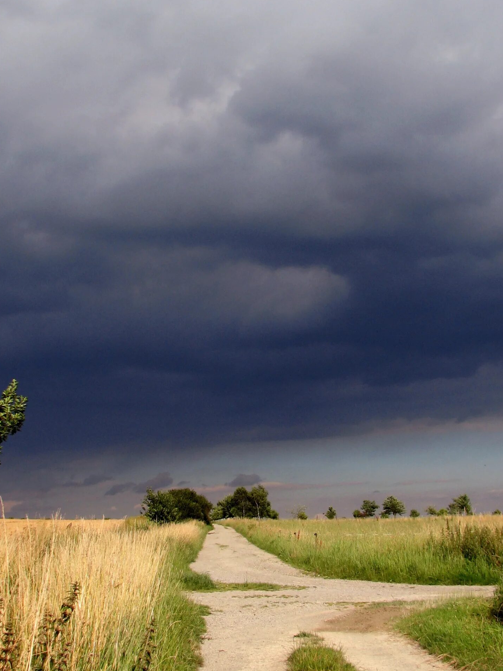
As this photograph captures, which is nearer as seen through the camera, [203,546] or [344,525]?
[203,546]

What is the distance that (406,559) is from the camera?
62.0 feet

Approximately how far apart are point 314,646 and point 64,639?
5.33 metres

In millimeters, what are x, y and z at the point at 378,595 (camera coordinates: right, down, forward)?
(3270, 6763, 14702)

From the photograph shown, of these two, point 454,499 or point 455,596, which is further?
point 454,499

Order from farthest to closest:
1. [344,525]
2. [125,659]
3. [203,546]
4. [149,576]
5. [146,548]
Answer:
[344,525] > [203,546] > [146,548] > [149,576] > [125,659]

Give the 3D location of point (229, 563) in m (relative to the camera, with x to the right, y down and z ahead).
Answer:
(-1.01, 10.20, 25.00)

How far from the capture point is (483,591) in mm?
14413

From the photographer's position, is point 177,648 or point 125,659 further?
point 177,648

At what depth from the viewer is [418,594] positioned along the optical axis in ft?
48.6

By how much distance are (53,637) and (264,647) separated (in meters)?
5.53

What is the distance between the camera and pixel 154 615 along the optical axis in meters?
7.66

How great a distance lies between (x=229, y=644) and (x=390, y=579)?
10.4 metres

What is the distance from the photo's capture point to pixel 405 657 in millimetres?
8170

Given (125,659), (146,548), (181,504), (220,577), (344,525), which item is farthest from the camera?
(181,504)

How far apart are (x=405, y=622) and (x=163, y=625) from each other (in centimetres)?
440

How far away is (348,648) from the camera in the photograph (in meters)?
8.65

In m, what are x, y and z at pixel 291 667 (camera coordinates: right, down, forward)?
(0.54, 4.56, 7.78)

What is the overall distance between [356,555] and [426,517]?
19289mm

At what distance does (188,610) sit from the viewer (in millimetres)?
11345

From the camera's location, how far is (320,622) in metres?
10.9

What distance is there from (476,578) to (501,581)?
26.7ft

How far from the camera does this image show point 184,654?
26.5ft
